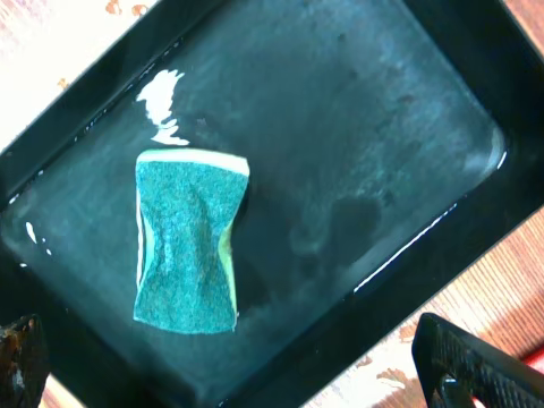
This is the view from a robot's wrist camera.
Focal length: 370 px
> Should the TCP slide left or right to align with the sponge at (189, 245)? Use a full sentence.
With respect to the fingers, the sponge at (189, 245) is located on the left.
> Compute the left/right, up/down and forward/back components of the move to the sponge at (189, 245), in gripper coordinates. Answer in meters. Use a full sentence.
In the end effector's own frame, reaching the sponge at (189, 245) takes a move of 0.02 meters left, 0.02 meters down and 0.08 meters forward.
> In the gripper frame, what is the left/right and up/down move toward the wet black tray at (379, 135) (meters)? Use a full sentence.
To point right at the wet black tray at (379, 135), I need to shift 0.08 meters right and 0.02 meters up.
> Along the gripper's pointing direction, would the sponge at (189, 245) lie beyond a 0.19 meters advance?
no
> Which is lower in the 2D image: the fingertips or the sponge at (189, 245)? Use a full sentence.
In the 2D image, the fingertips appear lower than the sponge at (189, 245).
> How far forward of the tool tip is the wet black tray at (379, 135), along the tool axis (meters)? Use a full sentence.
Depth-wise, along the approach, the wet black tray at (379, 135) lies in front of the fingers by 0.13 meters.
